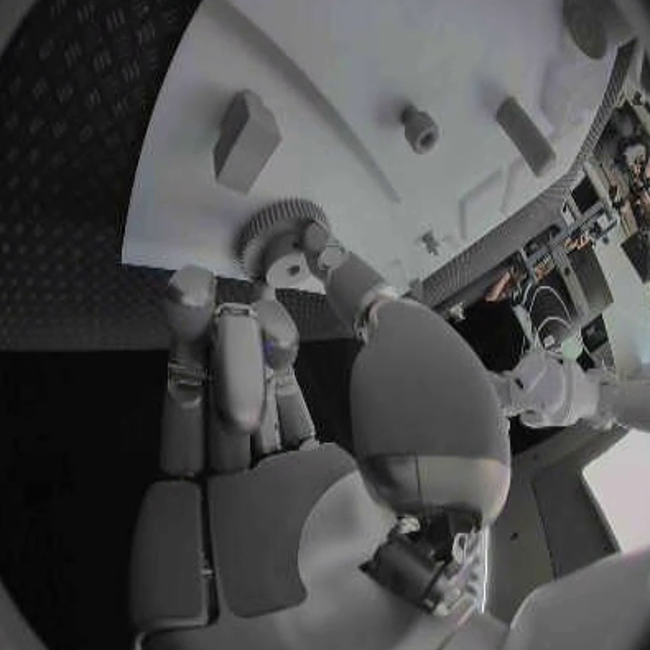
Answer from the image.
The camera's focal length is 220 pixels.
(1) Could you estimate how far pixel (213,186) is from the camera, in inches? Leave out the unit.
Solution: 3
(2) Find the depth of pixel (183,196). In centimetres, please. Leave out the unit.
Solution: 8
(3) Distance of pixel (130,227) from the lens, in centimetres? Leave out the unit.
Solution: 8
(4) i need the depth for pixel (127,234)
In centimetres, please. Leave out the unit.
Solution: 8
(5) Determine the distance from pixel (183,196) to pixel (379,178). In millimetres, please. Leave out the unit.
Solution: 110
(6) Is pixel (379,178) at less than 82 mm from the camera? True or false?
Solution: false
